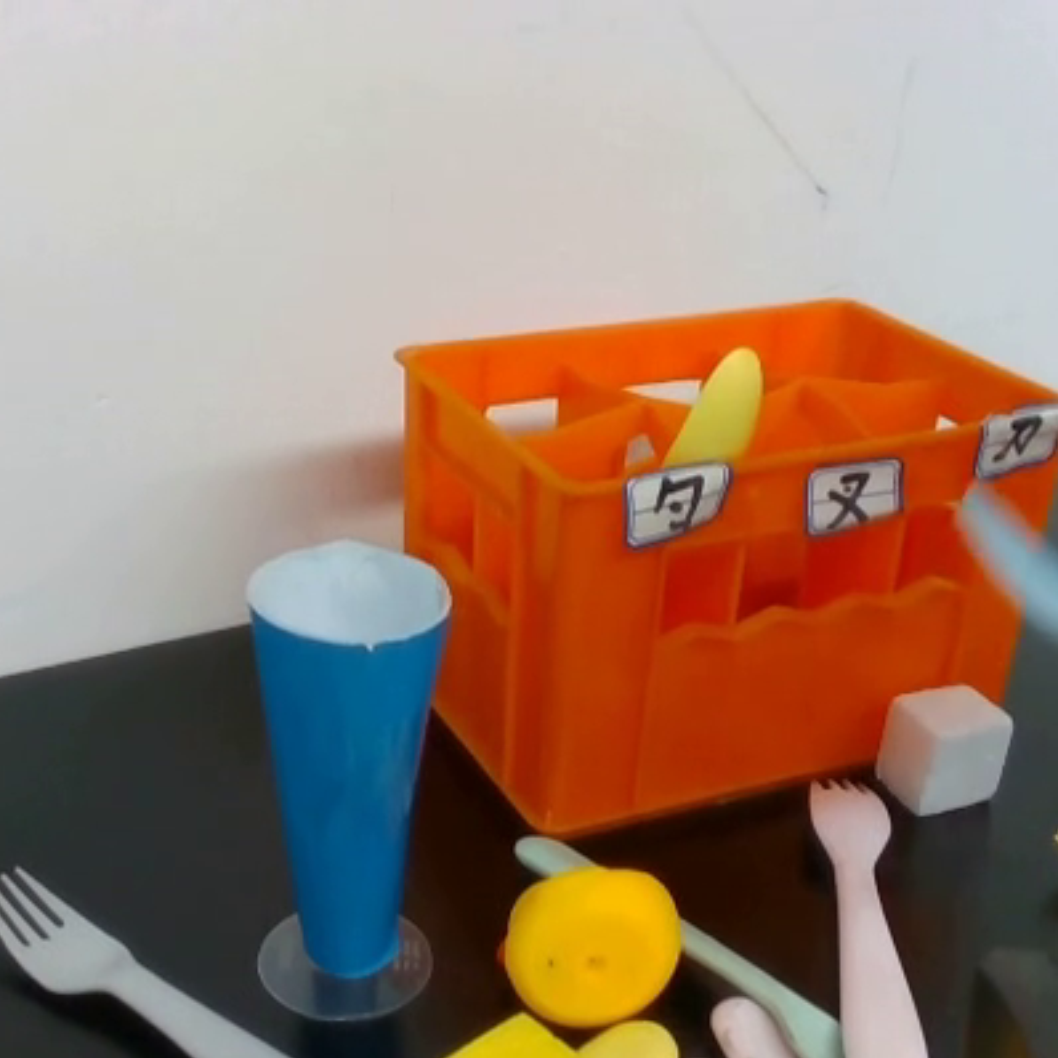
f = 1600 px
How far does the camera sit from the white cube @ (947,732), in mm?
549 mm.
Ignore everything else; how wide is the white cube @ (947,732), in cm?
4.2 cm.
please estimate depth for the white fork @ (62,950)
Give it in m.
0.472 m.
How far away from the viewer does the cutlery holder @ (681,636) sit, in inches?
20.6 in.
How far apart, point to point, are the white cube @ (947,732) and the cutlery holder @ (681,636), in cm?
10.3 cm.
